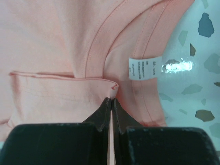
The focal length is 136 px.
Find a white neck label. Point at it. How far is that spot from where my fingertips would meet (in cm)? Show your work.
Where the fingertips would meet: pixel (111, 100), depth ≈ 14.9 cm
White neck label: pixel (145, 67), depth ≈ 13.9 cm
Forward = object depth − fingertip depth = 13.9 − 14.9 = -1.0 cm
Right of the fingertips ≈ 3.5 cm
Down from the fingertips ≈ -3.5 cm
Straight-line distance = √(forward² + right² + down²) = √((-1.0)² + 3.5² + (-3.5)²) = 5.0 cm
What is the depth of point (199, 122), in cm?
16.3
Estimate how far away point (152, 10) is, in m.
0.12
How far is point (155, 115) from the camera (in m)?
0.17
